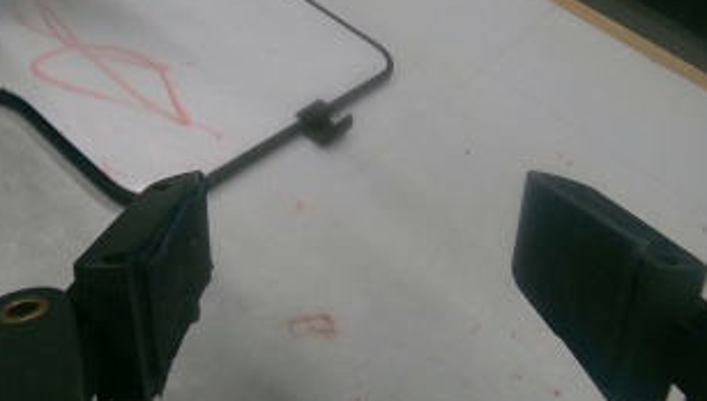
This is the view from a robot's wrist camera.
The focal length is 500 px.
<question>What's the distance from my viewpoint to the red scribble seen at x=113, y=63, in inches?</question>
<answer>8</answer>
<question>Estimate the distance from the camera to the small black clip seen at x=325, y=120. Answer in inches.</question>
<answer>8</answer>
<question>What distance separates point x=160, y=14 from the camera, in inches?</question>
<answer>9</answer>
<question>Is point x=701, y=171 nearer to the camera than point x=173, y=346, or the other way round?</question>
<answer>point x=173, y=346</answer>
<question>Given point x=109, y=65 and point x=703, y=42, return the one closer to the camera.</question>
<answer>point x=109, y=65</answer>
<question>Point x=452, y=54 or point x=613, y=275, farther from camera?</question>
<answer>point x=452, y=54</answer>
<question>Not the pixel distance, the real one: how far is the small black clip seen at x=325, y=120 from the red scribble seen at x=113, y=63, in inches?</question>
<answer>3</answer>
